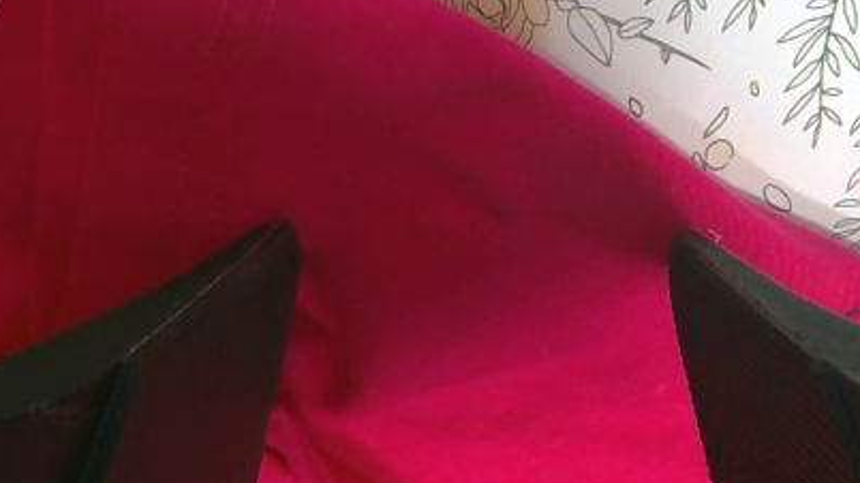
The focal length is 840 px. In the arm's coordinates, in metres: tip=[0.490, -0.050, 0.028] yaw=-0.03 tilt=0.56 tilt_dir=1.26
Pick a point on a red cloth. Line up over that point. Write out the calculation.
Red cloth: at (189, 78)
Where the gripper would land: (473, 239)
Gap right in the picture ≈ -0.047 m
Gap up in the picture ≈ 0.031 m
Picture right, in the arm's axes = (cos(yaw), sin(yaw)) = (cos(-0.03), sin(-0.03)) = (1.000, -0.030)
Picture up, in the arm's axes = (-sin(yaw), cos(yaw)) = (0.030, 1.000)
Move = gap right × picture right + gap up × picture up = -0.047 × (1.000, -0.030) + 0.031 × (0.030, 1.000) = (-0.046, 0.032) m
Goal = tip + move = (0.490, -0.050) + (-0.046, 0.032) = (0.444, -0.018) m
Length of the move = √((-0.046)² + 0.032²) = 0.056 m
Lined up before the move (within 0.02 m)? 0.056 ≥ 0.02, so no
